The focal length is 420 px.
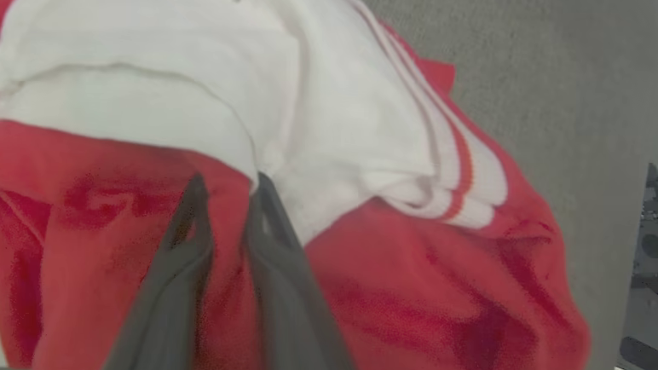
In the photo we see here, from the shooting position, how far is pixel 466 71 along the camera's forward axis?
0.20m

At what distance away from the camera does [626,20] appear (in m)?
0.26

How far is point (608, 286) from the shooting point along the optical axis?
8.47 inches

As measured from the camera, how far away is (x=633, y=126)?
0.24 metres

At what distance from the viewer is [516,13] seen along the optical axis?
220 mm

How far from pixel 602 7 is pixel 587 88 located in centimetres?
5.7

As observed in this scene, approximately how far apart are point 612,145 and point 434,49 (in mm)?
110

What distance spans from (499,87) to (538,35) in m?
0.04

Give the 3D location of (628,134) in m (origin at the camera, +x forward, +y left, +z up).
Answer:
(0.240, -0.153, 0.027)

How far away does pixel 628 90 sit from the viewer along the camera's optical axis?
247 millimetres

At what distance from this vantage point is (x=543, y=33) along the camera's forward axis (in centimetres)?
22.7

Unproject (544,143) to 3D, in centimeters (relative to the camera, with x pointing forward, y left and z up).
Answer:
(21.4, -9.9, 2.0)

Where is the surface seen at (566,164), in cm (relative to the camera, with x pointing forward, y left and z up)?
(21.8, -11.0, 1.0)

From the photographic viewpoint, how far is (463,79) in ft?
0.65

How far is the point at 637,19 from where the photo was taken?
0.865 feet
